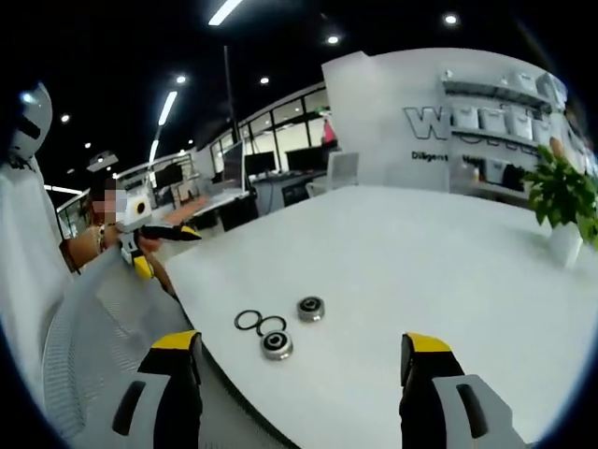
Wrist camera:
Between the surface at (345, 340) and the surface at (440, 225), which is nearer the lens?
the surface at (345, 340)
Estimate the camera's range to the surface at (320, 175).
246.8 cm
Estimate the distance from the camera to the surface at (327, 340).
23.5 cm
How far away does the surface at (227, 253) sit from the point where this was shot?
54.1 cm
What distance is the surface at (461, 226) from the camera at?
46.5 cm
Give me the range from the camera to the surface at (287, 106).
333.6 cm
